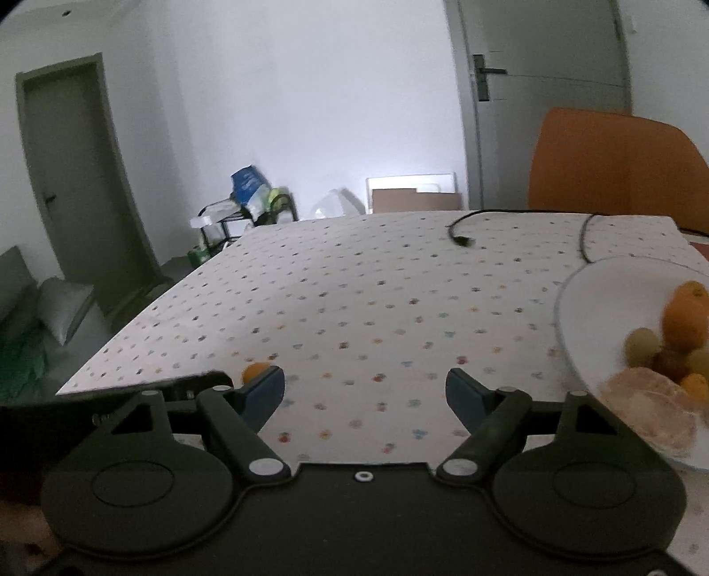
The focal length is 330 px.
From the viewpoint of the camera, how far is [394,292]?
0.972 feet

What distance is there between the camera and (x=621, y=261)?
20.9cm

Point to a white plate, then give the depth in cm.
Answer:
(621,284), 20.1 cm

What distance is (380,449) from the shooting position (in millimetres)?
165

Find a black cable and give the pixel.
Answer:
(461,237)

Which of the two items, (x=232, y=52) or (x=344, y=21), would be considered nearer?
(x=344, y=21)

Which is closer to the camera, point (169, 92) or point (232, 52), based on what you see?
point (232, 52)

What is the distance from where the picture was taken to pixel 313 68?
4.613ft

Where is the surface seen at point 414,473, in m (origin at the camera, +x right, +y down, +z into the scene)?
(0.009, 0.034, 0.056)

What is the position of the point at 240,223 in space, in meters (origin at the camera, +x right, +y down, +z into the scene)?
(-0.805, -0.456, 1.984)

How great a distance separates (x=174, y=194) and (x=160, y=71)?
3.163ft

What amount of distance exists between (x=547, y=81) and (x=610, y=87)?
336 millimetres

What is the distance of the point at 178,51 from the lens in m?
1.473

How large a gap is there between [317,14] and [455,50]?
0.732 metres

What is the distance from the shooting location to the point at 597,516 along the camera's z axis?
35 millimetres

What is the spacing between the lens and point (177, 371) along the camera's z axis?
0.246 m

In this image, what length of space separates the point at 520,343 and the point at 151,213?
2.816 metres

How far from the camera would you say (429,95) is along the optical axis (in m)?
1.339

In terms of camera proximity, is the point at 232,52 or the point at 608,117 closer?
the point at 608,117
